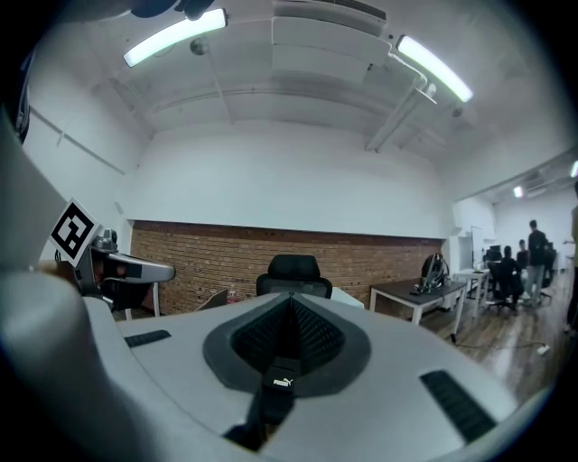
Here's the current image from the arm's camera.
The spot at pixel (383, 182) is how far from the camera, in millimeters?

About 1674 mm

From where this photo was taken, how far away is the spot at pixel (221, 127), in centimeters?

About 164.1 cm

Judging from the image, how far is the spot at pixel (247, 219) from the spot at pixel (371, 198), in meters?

About 1.580 m

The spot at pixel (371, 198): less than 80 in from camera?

Yes

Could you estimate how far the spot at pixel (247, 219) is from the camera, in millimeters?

About 1481 mm

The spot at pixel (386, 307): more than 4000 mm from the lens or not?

No

